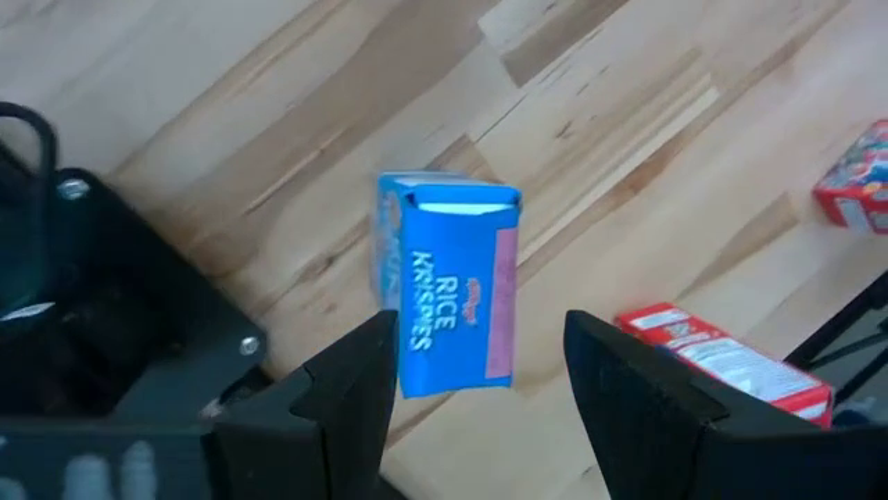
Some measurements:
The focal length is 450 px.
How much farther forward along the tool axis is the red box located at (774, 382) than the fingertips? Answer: Roughly 92 millimeters
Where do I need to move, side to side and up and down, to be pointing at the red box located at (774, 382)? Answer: 154 millimeters right, 81 millimeters down
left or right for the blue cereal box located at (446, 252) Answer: Left
